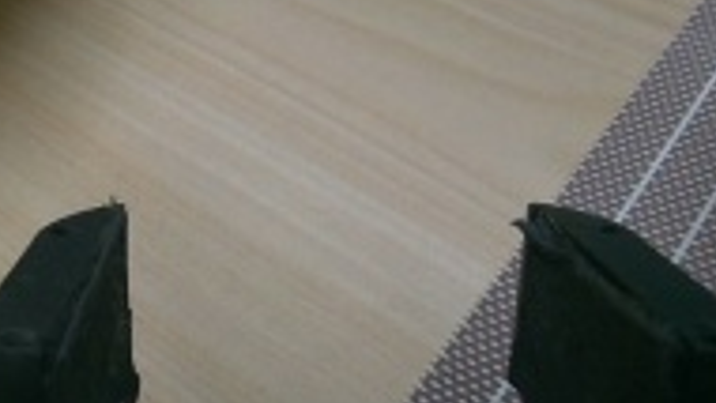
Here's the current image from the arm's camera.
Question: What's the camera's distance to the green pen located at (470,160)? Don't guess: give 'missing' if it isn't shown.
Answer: missing

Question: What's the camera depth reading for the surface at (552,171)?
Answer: 17.9 cm.

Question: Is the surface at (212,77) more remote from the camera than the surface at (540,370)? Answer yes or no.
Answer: Yes.

